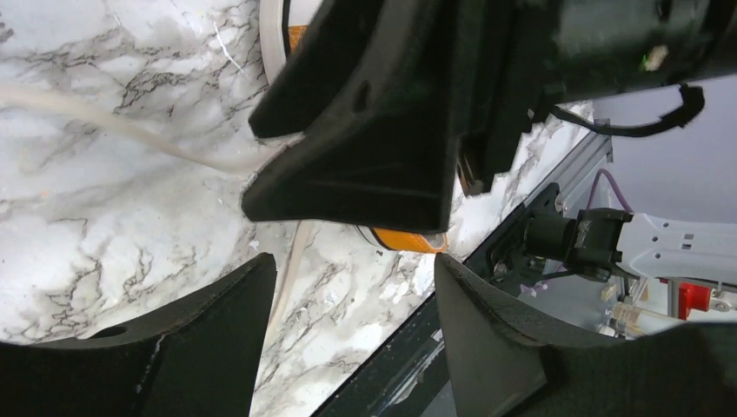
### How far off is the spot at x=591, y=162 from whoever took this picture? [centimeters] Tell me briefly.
In this image, the depth of the spot at x=591, y=162 is roughly 67.9 cm.

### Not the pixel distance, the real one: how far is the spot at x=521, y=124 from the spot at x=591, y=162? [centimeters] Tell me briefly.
The spot at x=521, y=124 and the spot at x=591, y=162 sit about 66.7 cm from each other.

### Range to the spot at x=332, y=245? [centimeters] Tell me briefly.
From the lens, the spot at x=332, y=245 is about 34.1 cm away.

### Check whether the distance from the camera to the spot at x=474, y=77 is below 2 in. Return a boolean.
False

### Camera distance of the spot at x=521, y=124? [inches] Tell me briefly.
From the viewpoint of this photo, the spot at x=521, y=124 is 4.6 in away.

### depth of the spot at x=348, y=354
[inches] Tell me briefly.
The distance between the lens and the spot at x=348, y=354 is 14.6 in.

